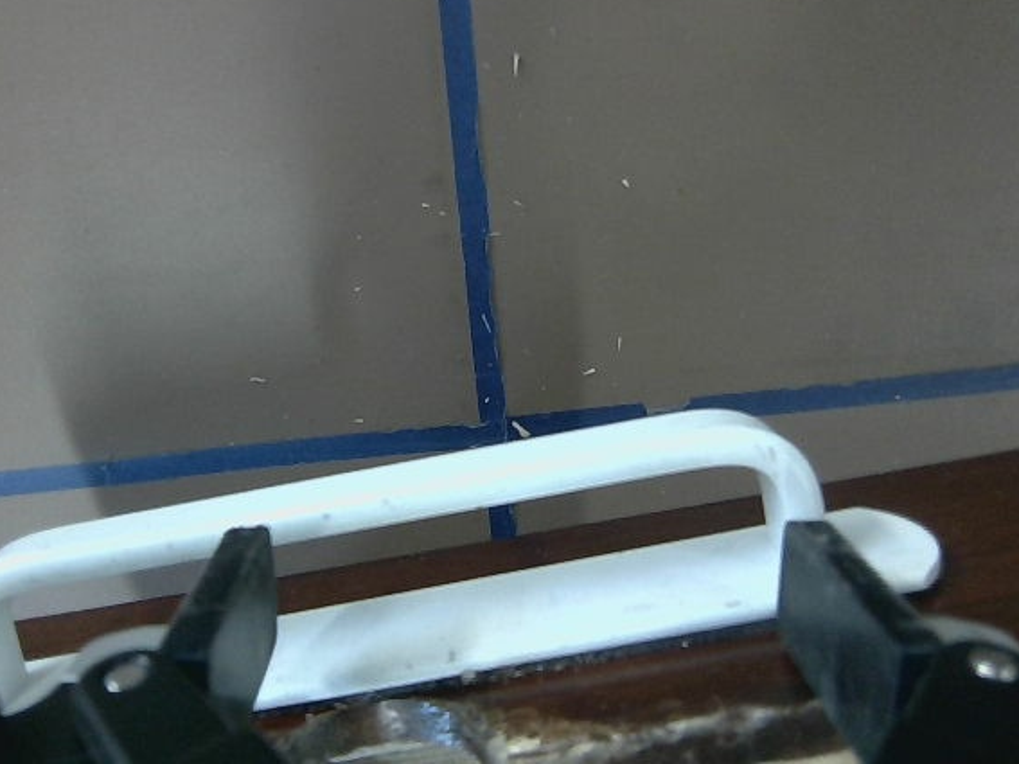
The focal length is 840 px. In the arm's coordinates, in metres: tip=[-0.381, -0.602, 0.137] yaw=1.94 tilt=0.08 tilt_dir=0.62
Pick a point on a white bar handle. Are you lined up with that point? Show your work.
White bar handle: at (647, 448)
Where the gripper would land: (497, 329)
Error right in the image ≈ 0.025 m
Error up in the image ≈ 0.014 m, ignoring height (the point only appears below the landing spot because of the viewpoint)
Image right, in the arm's axes = (cos(yaw), sin(yaw)) = (cos(1.94), sin(1.94)) = (-0.361, 0.933)
Image up, in the arm's axes = (-sin(yaw), cos(yaw)) = (-0.933, -0.361)
Move = error right * image right + error up * image up = 0.025 * (-0.361, 0.933) + 0.014 * (-0.933, -0.361) = (-0.022, 0.018) m
Goal = tip + move = (-0.381, -0.602) + (-0.022, 0.018) = (-0.403, -0.584) m
Length of the move = sqrt((-0.022)^2 + 0.018^2) = 0.028 m
Lined up (within 0.02 m)? 0.028 >= 0.02, so no
